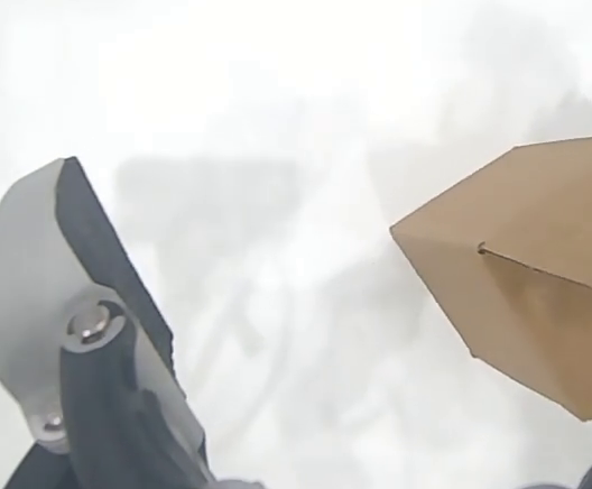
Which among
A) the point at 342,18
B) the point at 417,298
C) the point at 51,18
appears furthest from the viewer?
the point at 417,298

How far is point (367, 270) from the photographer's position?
24.8 cm

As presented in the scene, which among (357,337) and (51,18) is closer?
(51,18)

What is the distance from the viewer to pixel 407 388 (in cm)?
25.8

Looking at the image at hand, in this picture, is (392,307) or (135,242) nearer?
(135,242)

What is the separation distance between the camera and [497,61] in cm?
25.0

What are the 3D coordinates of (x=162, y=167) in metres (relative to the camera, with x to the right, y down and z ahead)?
(-0.054, -0.031, 0.227)

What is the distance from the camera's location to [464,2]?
24.3 cm

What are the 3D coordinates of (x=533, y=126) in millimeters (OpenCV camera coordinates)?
(122, -60, 258)

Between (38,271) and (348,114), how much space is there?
0.172m

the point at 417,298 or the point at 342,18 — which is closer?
the point at 342,18

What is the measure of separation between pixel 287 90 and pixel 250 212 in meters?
0.055

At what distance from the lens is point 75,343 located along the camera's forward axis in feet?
0.281

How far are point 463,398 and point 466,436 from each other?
0.064 feet

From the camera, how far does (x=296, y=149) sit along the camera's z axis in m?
0.236

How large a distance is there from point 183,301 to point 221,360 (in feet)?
0.098

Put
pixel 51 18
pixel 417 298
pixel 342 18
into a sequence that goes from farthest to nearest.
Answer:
1. pixel 417 298
2. pixel 342 18
3. pixel 51 18

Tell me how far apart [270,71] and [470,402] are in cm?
18.5

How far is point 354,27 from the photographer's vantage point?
235 mm

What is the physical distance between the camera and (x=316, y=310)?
246 millimetres

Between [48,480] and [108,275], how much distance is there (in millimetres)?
32

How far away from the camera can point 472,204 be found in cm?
21.3

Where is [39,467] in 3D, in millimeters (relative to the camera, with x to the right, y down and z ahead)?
(-39, 34, 93)
